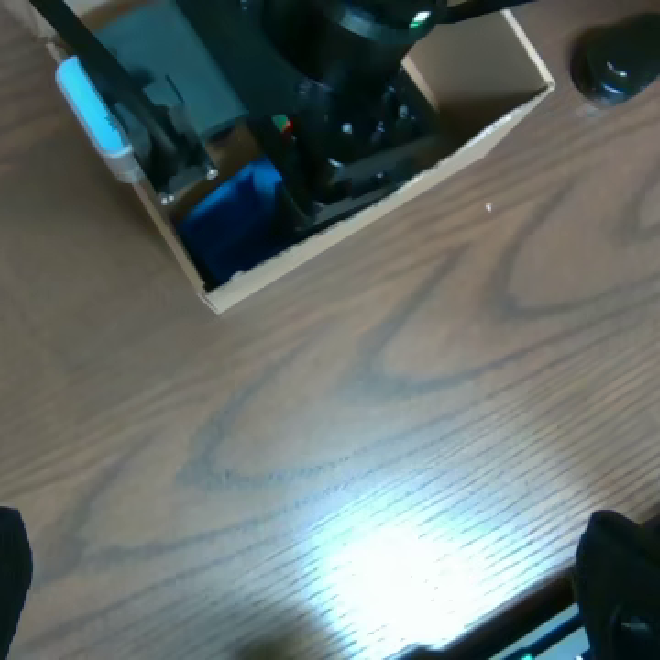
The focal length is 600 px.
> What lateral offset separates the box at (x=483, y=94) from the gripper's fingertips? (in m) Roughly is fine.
right by 0.10 meters
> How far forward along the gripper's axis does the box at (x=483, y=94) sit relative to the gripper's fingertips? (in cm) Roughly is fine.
28 centimeters
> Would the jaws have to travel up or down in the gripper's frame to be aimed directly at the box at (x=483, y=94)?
up
